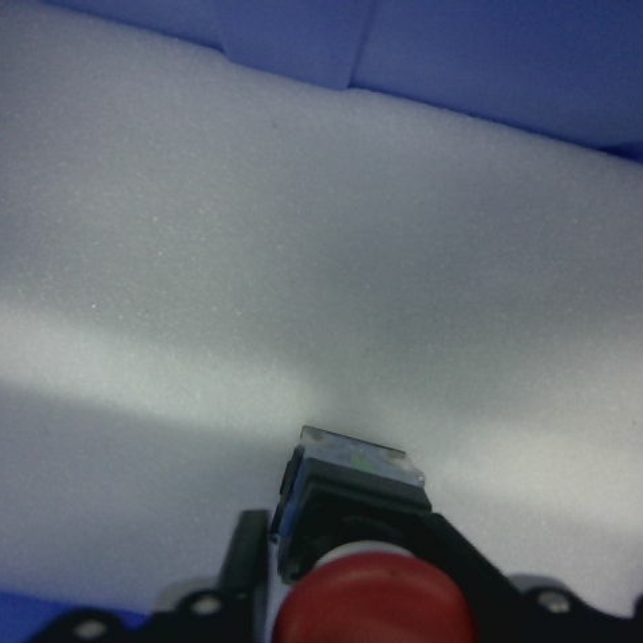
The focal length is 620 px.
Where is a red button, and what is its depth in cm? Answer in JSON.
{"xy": [363, 596], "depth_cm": 11.5}
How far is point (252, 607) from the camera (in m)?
0.12
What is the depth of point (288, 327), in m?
0.18
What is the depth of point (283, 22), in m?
0.14
